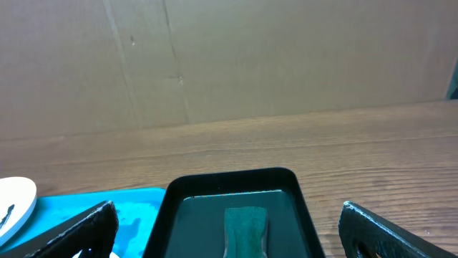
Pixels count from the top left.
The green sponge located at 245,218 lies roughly 20.6 cm from the fingertips.
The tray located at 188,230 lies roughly 24.4 cm from the fingertips.
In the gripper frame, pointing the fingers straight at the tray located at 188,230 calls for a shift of 5.2 cm to the left and 18.2 cm down.
